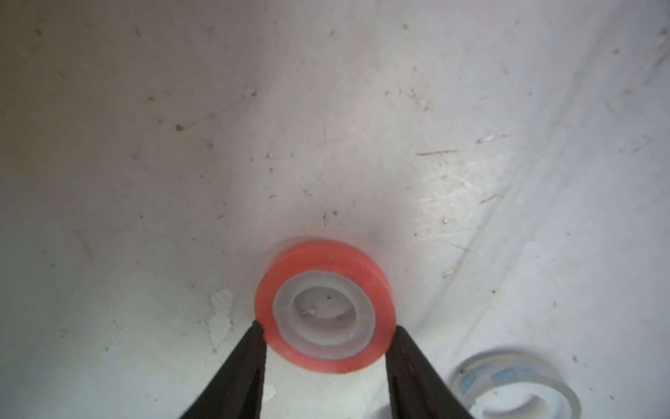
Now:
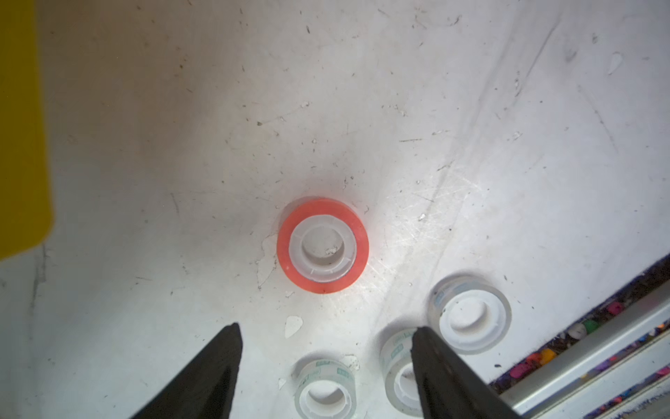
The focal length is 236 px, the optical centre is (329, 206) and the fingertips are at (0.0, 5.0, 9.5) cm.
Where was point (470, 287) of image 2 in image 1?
[517, 378]
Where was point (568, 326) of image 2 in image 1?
out of view
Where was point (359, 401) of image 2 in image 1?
out of view
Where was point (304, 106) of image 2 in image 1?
[249, 96]
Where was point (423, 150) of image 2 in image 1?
[457, 170]
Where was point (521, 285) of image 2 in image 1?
[599, 370]
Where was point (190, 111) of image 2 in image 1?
[71, 110]
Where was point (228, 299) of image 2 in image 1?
[177, 360]
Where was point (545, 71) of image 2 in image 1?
out of view
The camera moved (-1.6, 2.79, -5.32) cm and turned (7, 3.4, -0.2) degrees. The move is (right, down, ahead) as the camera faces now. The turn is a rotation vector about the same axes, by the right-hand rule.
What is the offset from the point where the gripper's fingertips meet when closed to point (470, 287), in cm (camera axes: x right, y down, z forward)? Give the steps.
Same point in image 1: (517, 378)
Lens distortion: small
Corrected for the turn = (517, 378) rotated by (-7, -3.4, 0.2) degrees = (512, 418)
Disparity in y = 418 − 287 = 131 px
Pixels from centre = 418 − 206 = 212 px
Depth = (focal length × move down − pixels from centre × move ahead) ÷ disparity = (236 × 2.79 − 212 × (-5.32)) ÷ 131 = (658.44 − (-1127.84)) ÷ 131 = 1786.28 ÷ 131 = 13.6 cm
Right of the camera ≈ 8.1 cm
Down from the camera ≈ 4.5 cm
From the fingertips = (right, down, depth) − fingertips = (8.1, 4.5, 13.6) − (0.0, 5.0, 9.5) = (8.1, -0.5, 4.1) cm
Between the fingers? no
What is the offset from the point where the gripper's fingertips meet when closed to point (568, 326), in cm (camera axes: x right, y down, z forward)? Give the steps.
Same point in image 1: out of view, so can't triangulate
Estimated depth ≈ 15.2 cm
Right of the camera ≈ 15.5 cm
Down from the camera ≈ 7.3 cm
From the fingertips = (right, down, depth) − fingertips = (15.5, 7.3, 15.2) − (0.0, 5.0, 9.5) = (15.5, 2.3, 5.7) cm
Between the fingers? no
